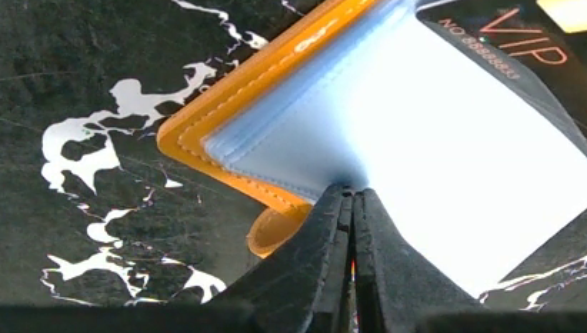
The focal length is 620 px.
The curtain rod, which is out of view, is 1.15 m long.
If I'm looking through this camera, how far away is the card holder seen at (269, 66), in centimetres? No need to be exact.
12 cm.

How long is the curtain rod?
1.15 m

At what distance from the camera does point (460, 149) appear, in centimetres? No need to be exact.
14 cm.

What's the difference between how far point (136, 220) is and how far point (536, 127) is from the camera, in centimetres? No need to be exact.
3 cm.

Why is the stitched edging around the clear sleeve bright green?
The stitched edging is actually orange, not green.

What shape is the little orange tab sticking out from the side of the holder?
Rounded, like a tongue

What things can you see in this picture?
An orange-edged holder with a clear sleeve, a black VIP card, dark gripper fingers, a bit of something yellow, and a black surface with white marbling.

